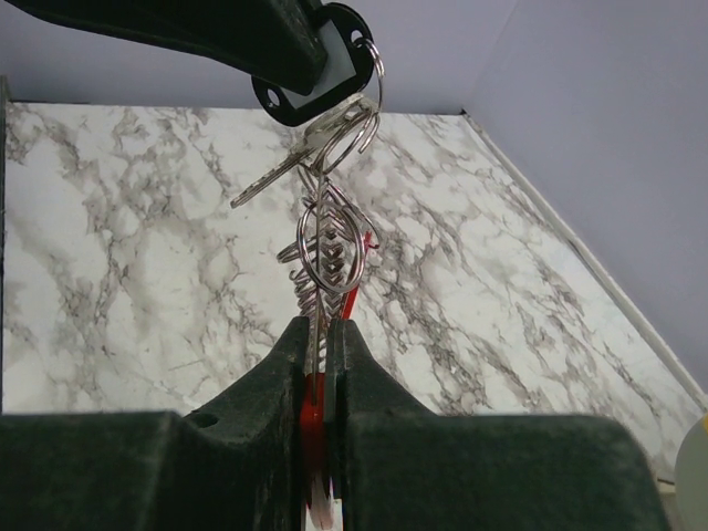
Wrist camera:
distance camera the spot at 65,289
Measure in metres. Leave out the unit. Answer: 0.432
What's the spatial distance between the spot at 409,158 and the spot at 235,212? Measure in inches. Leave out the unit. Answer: 12.1
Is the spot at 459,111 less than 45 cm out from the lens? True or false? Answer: False
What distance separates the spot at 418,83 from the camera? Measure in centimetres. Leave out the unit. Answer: 85.2
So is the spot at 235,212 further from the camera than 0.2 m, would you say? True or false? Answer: True
